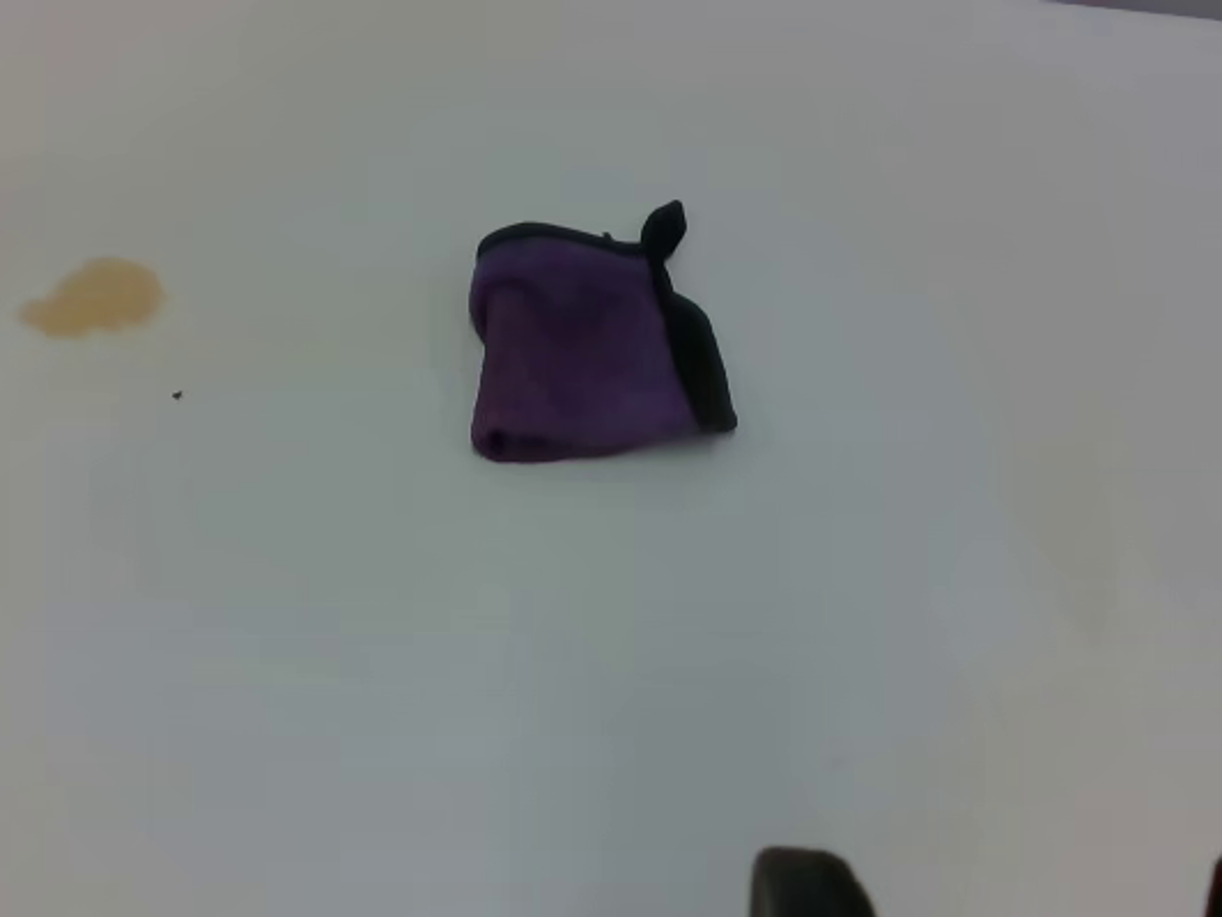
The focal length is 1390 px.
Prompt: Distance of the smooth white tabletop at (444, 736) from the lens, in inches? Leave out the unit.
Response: 20.4

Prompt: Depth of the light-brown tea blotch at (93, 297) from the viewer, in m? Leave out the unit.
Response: 0.630

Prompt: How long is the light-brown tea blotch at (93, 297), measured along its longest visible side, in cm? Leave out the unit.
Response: 6.1

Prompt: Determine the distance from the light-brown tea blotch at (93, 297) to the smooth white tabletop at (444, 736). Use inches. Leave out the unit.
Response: 10.5

